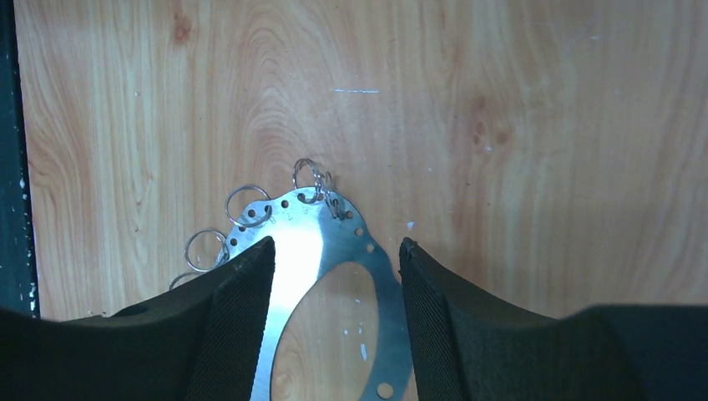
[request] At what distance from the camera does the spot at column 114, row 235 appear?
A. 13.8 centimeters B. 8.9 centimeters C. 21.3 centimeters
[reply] C
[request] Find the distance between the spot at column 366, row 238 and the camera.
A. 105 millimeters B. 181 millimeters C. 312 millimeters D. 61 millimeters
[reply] B
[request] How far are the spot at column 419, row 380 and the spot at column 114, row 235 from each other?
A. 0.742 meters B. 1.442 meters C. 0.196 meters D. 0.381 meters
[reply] C
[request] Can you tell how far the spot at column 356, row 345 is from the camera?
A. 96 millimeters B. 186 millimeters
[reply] B
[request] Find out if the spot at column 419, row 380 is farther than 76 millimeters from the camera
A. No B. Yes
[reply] B
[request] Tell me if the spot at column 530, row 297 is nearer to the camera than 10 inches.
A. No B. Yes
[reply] B
